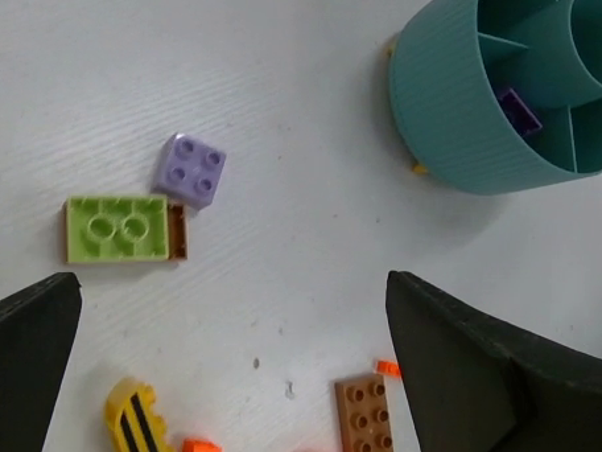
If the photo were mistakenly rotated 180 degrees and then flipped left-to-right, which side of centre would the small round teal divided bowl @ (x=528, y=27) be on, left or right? right
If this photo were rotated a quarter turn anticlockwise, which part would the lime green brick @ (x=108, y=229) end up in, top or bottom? bottom
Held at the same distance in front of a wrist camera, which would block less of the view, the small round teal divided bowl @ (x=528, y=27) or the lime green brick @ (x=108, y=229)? the lime green brick
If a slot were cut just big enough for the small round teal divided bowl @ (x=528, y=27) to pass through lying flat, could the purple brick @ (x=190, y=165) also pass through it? yes
